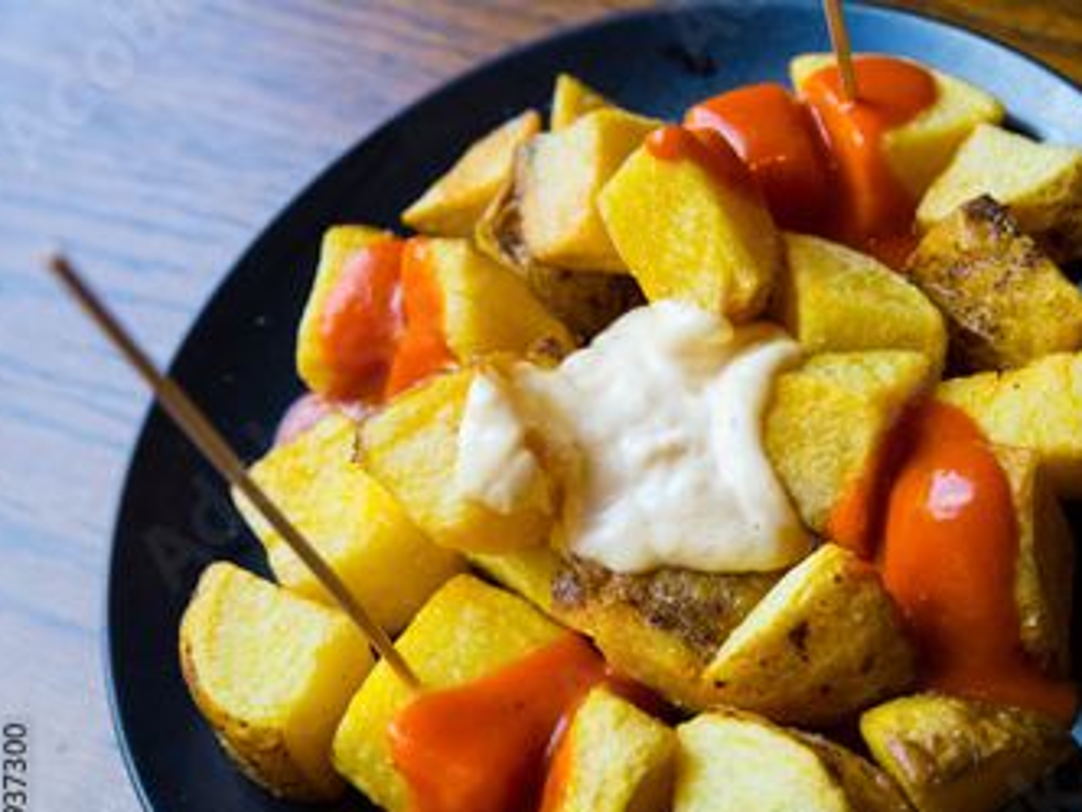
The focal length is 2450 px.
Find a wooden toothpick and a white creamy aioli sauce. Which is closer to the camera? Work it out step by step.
Wooden toothpick: at (229, 464), depth ~ 32.0 cm
White creamy aioli sauce: at (643, 445), depth ~ 35.8 cm
Depths: 32.0 < 35.8
Closer: wooden toothpick
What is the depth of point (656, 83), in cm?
41.8
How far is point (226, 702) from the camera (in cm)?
35.3
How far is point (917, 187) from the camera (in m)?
0.389
